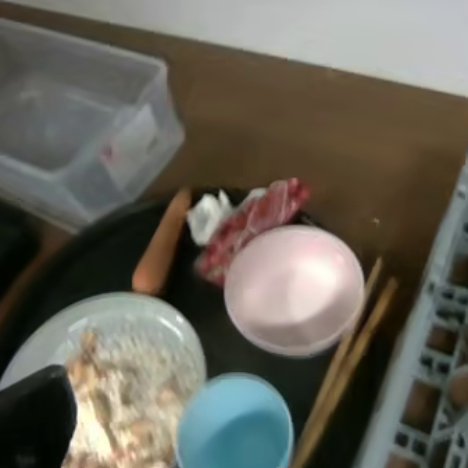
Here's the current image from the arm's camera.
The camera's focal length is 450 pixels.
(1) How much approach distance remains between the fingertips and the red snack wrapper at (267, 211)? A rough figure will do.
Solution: 35 centimeters.
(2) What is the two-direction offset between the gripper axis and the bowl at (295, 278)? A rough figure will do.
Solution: 1 centimeter right, 16 centimeters down.
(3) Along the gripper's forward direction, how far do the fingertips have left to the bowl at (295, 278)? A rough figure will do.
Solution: 31 centimeters.
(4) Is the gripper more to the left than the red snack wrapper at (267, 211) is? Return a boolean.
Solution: False
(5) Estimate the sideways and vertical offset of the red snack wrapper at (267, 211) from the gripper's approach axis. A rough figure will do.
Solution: 2 centimeters left, 10 centimeters down.
